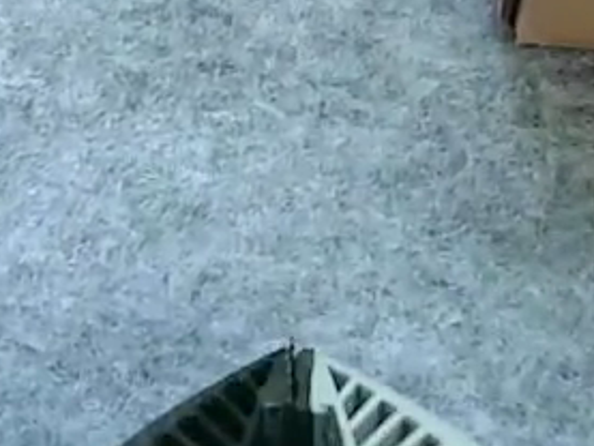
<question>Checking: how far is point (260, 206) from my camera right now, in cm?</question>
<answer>15.5 centimetres</answer>
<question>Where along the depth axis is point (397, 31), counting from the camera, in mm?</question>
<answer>165 millimetres</answer>
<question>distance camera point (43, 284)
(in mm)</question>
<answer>153 millimetres</answer>
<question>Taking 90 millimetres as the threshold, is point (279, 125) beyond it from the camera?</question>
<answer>yes</answer>
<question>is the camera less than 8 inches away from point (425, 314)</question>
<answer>yes</answer>
